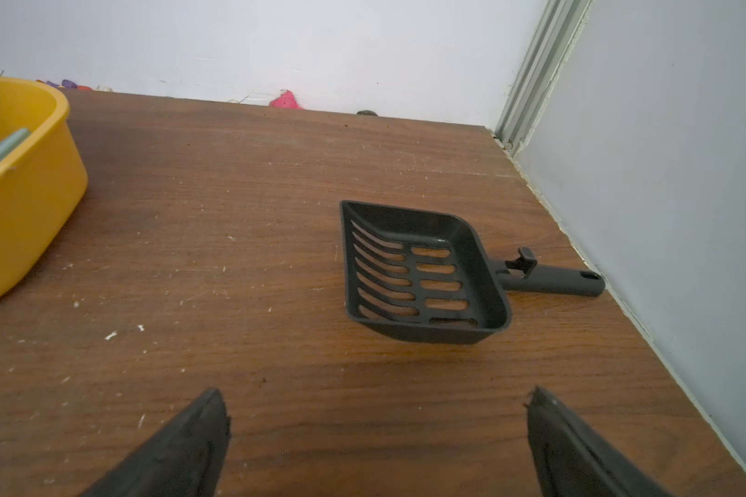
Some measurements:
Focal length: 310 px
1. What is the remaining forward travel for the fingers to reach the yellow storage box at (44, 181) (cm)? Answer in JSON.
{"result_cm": 12.2}
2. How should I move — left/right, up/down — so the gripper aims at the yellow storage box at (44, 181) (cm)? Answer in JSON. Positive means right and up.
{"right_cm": -20.5, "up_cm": 3.0}
